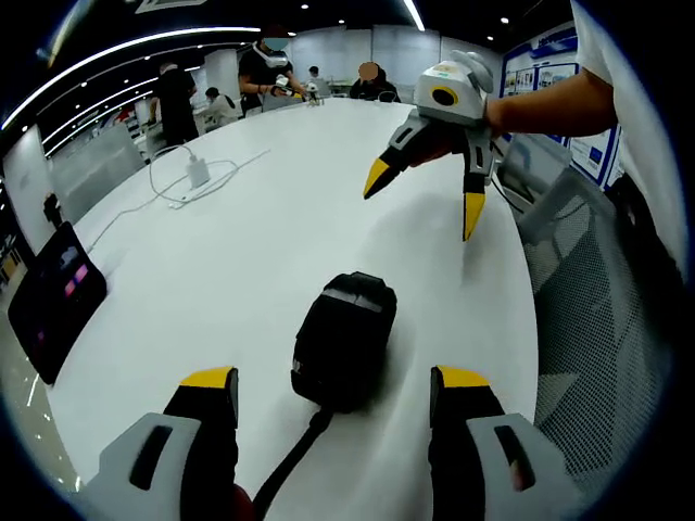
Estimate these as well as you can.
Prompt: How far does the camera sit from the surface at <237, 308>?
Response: 8 in

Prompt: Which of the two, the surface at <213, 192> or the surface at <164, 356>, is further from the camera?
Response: the surface at <213, 192>

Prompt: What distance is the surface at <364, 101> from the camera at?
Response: 53 in

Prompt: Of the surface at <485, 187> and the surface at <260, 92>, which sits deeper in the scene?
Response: the surface at <260, 92>

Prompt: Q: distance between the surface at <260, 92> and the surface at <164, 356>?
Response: 60 in

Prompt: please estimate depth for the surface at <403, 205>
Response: 13 in

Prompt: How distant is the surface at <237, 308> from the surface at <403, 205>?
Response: 10 in

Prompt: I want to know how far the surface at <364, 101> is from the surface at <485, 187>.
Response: 54 in

